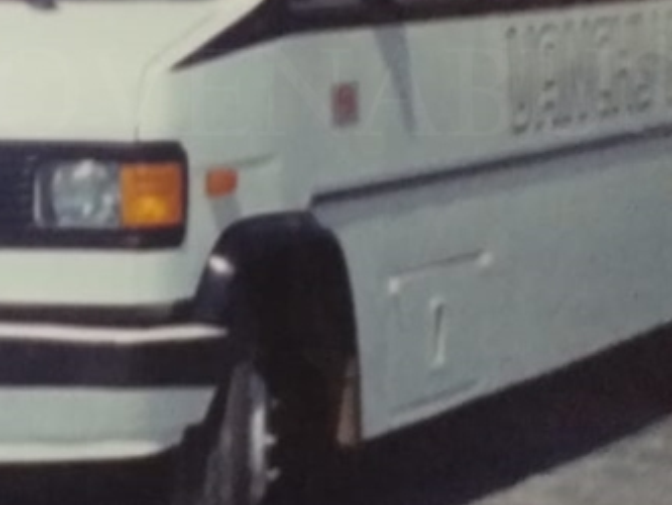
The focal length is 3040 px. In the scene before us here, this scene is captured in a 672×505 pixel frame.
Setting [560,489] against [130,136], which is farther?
[560,489]

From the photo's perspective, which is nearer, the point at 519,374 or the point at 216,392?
the point at 216,392

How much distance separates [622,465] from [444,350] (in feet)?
4.43

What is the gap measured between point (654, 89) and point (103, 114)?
367cm

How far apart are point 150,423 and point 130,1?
1.05m

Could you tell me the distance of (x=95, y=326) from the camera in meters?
6.84

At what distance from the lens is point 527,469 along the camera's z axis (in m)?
9.43

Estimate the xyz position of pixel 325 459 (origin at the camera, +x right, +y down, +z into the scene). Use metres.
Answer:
(-0.03, 0.56, 8.21)

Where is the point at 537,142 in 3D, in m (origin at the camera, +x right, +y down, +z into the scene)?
(0.59, -0.32, 8.97)

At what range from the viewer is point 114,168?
6.80 m

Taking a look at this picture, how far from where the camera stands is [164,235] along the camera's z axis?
684 centimetres

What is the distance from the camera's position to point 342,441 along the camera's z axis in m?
7.75

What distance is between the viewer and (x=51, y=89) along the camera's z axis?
22.2ft

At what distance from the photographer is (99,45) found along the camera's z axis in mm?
6918

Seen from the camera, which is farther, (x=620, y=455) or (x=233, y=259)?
(x=620, y=455)

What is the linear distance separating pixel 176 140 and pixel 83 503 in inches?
81.9

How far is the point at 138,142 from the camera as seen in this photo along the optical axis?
6.78 metres

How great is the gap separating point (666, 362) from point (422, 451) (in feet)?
5.68

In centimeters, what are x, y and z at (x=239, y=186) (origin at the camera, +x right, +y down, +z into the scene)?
(-23, -15, 712)

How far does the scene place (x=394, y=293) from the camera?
8023 millimetres

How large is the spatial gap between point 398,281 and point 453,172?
1.48ft
